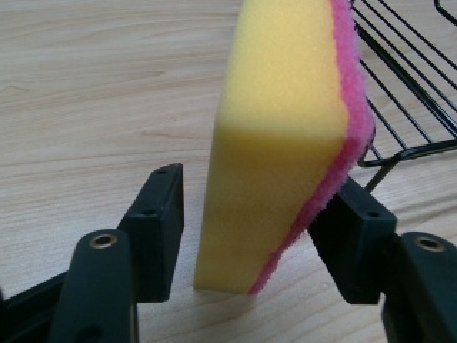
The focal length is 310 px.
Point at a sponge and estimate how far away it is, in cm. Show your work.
Pixel: (294, 125)
Endpoints: (213, 136), (358, 155)
Size in the image = √((358 − 213)² + (155 − 136)²) = 146 px
True size ≈ 3.0 cm
Depth = focal length × true size ÷ size in the image = 310 × 3.0 ÷ 146 = 6.4 cm
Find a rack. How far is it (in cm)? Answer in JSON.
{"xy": [439, 113], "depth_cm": 23.4}
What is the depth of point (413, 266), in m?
0.060
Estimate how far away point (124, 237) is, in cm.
7.0
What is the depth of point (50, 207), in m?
0.160
